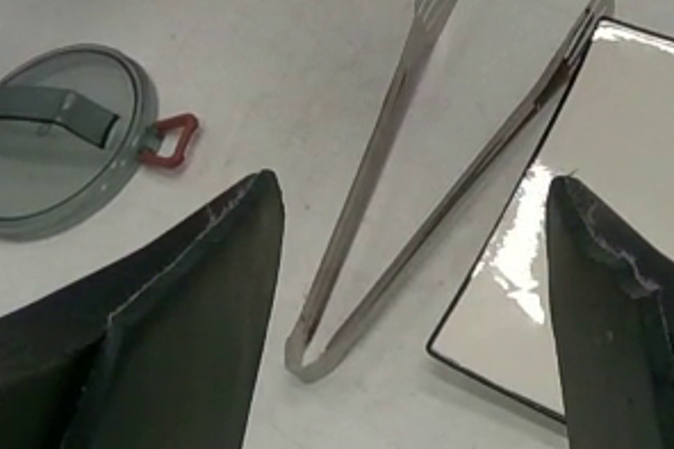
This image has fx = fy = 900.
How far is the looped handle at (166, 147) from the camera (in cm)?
56.8
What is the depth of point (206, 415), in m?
0.11
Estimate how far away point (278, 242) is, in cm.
15.0
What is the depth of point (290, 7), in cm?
61.2
